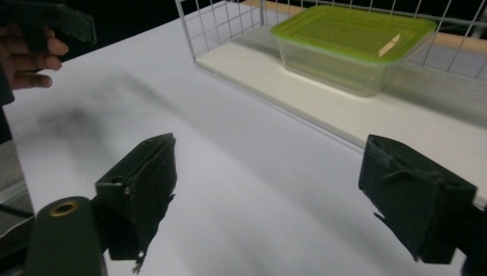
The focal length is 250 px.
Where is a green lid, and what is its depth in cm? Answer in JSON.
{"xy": [371, 37], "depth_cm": 30.0}
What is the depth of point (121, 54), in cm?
46.9
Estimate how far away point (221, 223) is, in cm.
20.0
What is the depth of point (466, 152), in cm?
20.1
